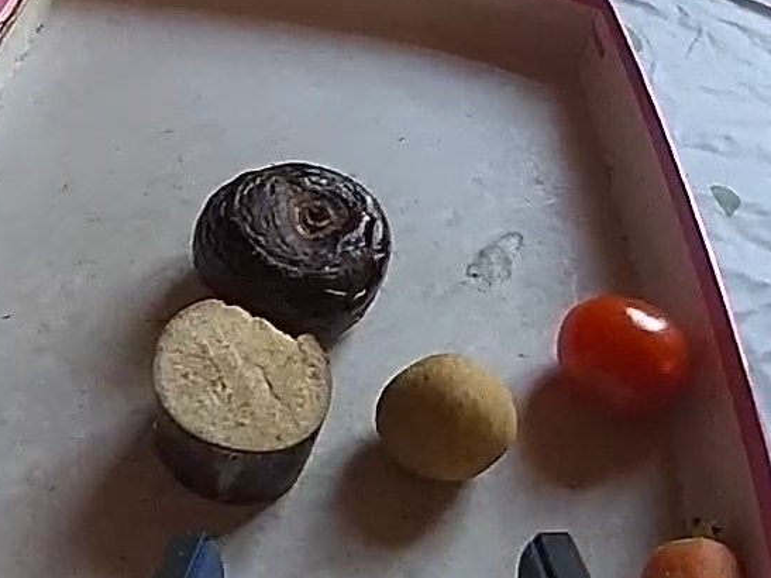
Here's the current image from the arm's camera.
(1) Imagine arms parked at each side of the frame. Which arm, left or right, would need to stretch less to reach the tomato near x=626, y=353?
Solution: right
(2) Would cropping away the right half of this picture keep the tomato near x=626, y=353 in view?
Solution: no
